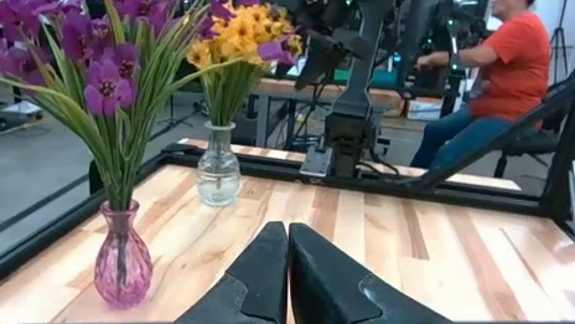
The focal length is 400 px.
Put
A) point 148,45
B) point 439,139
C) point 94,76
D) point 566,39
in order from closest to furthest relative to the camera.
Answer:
point 94,76 < point 148,45 < point 439,139 < point 566,39

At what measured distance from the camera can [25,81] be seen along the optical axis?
0.257m

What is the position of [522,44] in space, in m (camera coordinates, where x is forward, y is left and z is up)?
(2.147, -1.176, 0.592)

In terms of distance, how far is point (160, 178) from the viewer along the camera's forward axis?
746 millimetres

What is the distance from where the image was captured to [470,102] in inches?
95.54

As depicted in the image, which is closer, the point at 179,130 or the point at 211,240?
the point at 211,240

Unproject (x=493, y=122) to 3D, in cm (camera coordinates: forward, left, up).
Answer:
(226.7, -110.0, 21.1)

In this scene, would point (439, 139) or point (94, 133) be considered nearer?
point (94, 133)

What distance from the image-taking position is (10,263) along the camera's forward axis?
43.1cm

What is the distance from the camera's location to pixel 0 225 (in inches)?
79.98

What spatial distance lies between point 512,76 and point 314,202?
6.421ft

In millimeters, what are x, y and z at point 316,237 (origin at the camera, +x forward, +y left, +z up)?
(95, -7, -18)

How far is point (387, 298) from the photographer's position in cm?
6.6

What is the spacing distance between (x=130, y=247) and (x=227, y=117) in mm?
265

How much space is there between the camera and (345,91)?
0.765 m

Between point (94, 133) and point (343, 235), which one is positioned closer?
point (94, 133)

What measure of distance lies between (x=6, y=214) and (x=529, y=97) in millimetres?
2947

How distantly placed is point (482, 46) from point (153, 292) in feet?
7.401

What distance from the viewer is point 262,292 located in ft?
0.218

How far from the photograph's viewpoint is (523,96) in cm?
223.6

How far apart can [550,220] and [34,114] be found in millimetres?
4250

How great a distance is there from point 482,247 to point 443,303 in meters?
0.178

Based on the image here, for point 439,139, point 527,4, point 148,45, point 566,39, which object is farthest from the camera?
point 566,39
